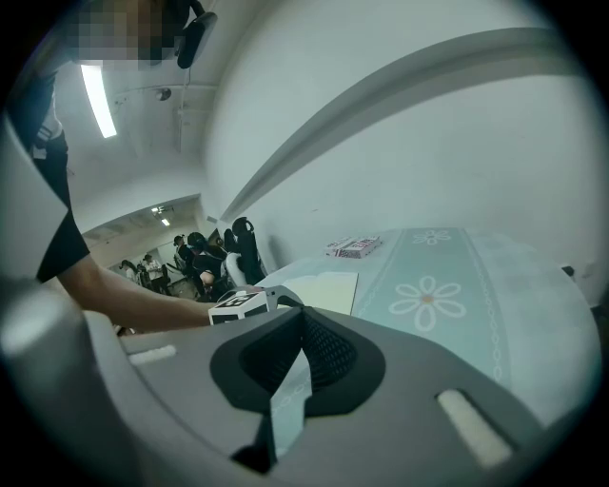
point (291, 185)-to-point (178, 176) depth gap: 3.2 feet.
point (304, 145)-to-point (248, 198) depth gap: 2.6 feet.
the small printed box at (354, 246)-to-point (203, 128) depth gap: 4.2 feet.
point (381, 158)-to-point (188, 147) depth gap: 4.9 feet.
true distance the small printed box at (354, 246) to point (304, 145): 2.7 feet.
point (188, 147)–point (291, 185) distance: 9.3 feet.
